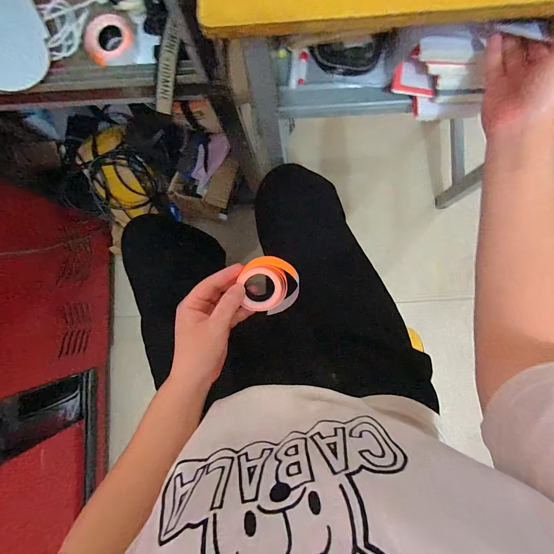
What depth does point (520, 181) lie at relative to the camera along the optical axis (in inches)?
11.85

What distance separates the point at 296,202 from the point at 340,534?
1.527 feet

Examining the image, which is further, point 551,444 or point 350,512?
point 551,444

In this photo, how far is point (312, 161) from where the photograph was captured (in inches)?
40.61

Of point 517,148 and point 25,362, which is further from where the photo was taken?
point 25,362

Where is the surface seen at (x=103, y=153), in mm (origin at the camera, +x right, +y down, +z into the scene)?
(-439, -311, 742)

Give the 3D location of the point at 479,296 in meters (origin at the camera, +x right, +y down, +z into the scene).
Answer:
(0.219, 0.021, 0.317)

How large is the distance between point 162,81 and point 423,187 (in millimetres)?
849

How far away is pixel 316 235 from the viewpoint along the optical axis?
0.524m

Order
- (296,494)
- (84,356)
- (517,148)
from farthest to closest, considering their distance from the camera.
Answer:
1. (84,356)
2. (517,148)
3. (296,494)

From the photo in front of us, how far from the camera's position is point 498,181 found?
317mm

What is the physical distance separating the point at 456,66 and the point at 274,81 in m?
0.244

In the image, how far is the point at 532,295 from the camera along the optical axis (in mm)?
273

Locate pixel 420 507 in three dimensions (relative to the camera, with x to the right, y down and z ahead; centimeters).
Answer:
(8.5, 13.6, 17.4)

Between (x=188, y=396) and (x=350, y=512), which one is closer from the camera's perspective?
(x=350, y=512)

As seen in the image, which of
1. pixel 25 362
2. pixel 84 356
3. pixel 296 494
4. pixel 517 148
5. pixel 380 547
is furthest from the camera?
pixel 84 356

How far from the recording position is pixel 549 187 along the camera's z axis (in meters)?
0.287

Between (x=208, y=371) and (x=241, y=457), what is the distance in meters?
0.098

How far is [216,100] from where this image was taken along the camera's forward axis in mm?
452

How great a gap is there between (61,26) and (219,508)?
618 millimetres

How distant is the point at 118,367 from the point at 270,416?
0.963m

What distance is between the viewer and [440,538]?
0.160m

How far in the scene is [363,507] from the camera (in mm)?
179
